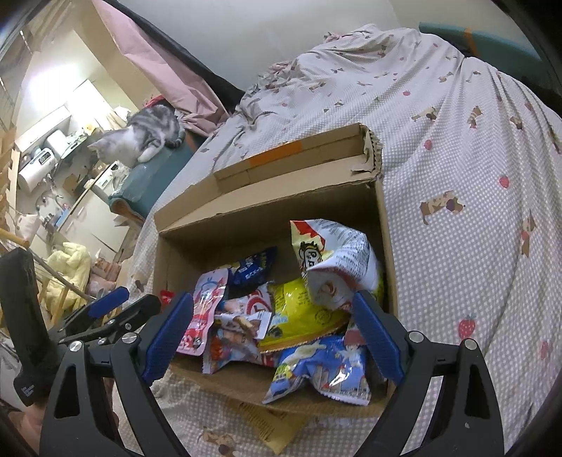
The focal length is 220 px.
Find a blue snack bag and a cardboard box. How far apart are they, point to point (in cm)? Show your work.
Blue snack bag: pixel (250, 270), depth ≈ 25.8 cm
Cardboard box: pixel (239, 211), depth ≈ 21.1 cm
Offset across the image ≈ 6.6 cm
Depth offset = 25.8 - 21.1 = 4.7 cm
Distance = sqrt(offset across the image^2 + depth offset^2) = sqrt(6.6^2 + 4.7^2) = 8.1 cm
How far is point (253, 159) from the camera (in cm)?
36.8
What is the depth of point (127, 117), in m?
2.18
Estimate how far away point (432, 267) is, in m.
0.20
